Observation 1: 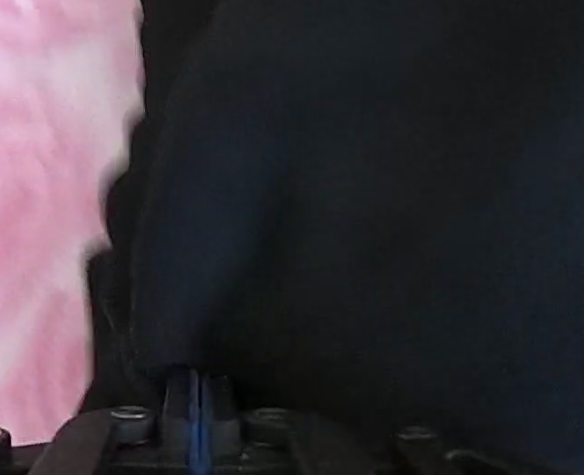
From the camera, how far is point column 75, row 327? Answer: approx. 21.3 cm
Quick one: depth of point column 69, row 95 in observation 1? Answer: approx. 24.6 cm
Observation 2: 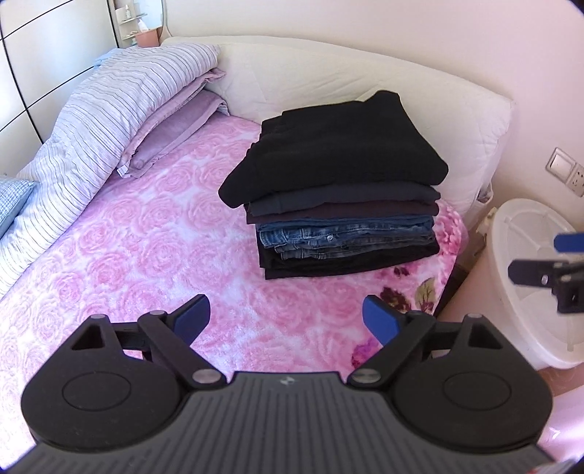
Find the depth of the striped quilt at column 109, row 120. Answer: approx. 58.4 cm
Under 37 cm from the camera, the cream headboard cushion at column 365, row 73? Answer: no
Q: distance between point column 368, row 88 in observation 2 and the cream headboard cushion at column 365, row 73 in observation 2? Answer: approx. 4.3 cm
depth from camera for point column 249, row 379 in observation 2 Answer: approx. 6.2 cm
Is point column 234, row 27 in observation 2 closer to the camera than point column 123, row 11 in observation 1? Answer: no
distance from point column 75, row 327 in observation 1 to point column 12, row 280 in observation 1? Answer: approx. 3.2 cm
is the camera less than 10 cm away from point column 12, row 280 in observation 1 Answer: no
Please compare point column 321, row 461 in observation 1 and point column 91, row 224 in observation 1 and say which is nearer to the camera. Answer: point column 321, row 461 in observation 1
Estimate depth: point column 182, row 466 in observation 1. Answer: approx. 10.0 cm
